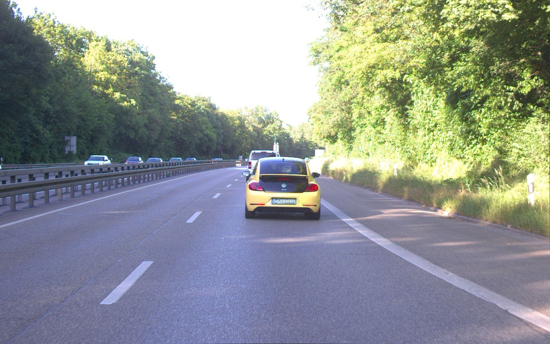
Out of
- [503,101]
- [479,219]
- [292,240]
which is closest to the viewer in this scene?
[292,240]

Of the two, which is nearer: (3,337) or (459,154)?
(3,337)

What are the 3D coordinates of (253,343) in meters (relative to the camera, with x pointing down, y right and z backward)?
(1.39, -0.15, -7.90)

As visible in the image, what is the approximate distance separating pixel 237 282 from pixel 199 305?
1.78 meters

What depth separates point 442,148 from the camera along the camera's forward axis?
4682cm

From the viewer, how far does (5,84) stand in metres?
77.4

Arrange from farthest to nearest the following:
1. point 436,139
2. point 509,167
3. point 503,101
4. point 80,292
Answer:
point 436,139 > point 509,167 > point 503,101 > point 80,292

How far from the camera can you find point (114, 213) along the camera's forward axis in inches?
925

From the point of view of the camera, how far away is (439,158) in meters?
47.2

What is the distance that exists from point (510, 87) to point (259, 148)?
20417mm

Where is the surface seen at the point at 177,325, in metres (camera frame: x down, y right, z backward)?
(1.39, -0.85, -8.73)

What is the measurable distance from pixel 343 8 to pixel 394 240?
15267 millimetres

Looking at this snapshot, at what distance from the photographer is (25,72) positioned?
7749 cm

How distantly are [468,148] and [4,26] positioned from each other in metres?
49.6

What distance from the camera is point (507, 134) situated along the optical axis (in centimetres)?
3675

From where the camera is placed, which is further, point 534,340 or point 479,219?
point 479,219

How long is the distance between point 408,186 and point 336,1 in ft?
29.1

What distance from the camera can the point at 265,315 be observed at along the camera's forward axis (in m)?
9.37

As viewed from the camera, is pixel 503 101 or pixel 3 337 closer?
pixel 3 337

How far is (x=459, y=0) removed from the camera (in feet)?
61.7

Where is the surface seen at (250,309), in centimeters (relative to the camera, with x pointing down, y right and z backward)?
(139, -23, -974)

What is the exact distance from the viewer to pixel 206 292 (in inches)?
422

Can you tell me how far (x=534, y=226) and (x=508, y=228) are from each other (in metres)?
0.91
